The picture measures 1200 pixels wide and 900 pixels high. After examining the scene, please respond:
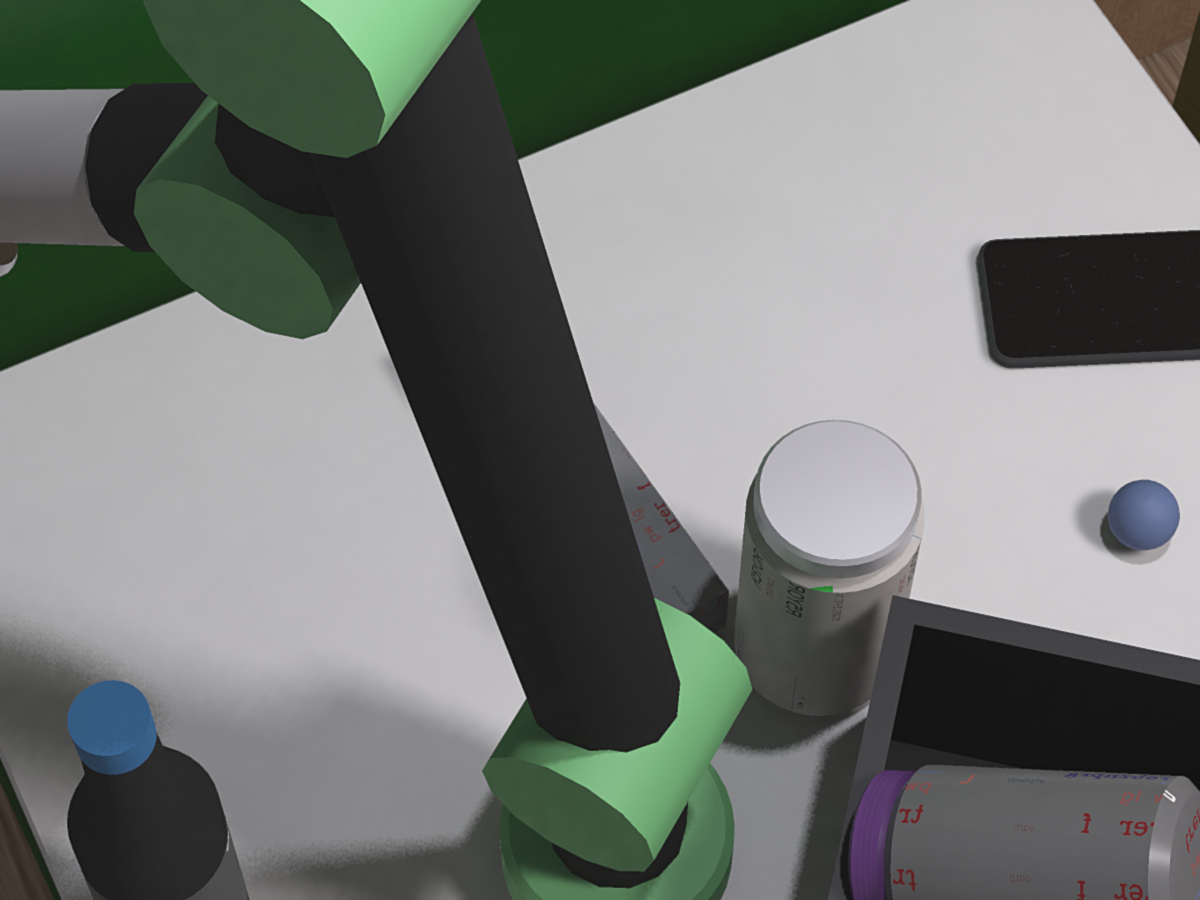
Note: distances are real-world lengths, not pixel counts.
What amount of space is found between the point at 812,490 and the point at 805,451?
1.9 centimetres

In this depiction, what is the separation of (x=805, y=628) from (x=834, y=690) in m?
0.061

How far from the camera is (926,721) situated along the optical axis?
1273 mm

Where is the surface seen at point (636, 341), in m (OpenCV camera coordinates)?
(0.018, -0.052, 1.405)

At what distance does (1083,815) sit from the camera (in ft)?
3.576

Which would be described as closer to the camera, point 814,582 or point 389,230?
point 389,230

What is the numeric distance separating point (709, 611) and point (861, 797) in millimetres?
182

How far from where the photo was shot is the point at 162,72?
1.432 meters

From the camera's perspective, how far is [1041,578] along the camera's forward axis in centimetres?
134.1

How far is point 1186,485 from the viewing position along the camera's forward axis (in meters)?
1.366

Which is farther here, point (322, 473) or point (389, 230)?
point (322, 473)

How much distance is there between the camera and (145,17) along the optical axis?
1392 millimetres

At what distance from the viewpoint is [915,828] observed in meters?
1.118

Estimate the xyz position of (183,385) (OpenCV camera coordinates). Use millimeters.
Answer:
(-199, -31, 1393)

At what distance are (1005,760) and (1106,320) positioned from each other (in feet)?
0.781

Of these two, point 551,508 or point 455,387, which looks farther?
point 551,508

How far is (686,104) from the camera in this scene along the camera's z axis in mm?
1474
